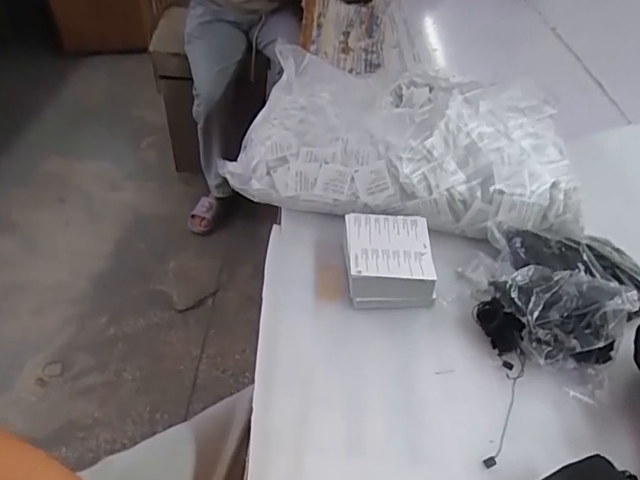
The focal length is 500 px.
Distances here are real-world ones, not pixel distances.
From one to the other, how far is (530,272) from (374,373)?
190mm

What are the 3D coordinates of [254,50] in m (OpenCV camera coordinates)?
(-0.225, -0.647, 1.702)

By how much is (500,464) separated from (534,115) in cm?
46.9

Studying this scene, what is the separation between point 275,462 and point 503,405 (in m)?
0.220

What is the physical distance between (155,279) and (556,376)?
1646 millimetres

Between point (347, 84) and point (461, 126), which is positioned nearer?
point (461, 126)

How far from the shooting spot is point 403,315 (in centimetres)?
54.6

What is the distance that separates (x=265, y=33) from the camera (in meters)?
1.570

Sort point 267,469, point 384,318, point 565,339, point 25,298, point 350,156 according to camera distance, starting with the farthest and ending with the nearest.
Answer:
1. point 25,298
2. point 350,156
3. point 384,318
4. point 565,339
5. point 267,469

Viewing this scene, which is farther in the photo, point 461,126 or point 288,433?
point 461,126

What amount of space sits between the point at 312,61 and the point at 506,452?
2.087 feet

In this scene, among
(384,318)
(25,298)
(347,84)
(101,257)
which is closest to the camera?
(384,318)

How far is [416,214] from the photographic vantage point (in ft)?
1.997

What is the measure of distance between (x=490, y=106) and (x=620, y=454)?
450 mm

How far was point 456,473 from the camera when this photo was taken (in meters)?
0.425

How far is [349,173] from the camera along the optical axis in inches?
24.11

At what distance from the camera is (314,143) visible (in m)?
0.640

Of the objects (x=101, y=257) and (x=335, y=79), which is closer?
(x=335, y=79)

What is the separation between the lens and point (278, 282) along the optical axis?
0.554m

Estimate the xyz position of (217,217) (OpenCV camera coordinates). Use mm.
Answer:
(-361, -79, 1758)

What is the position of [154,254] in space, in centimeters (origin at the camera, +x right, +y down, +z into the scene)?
(-66.2, 5.6, 199.4)

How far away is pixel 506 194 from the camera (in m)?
0.587

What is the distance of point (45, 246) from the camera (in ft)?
5.781
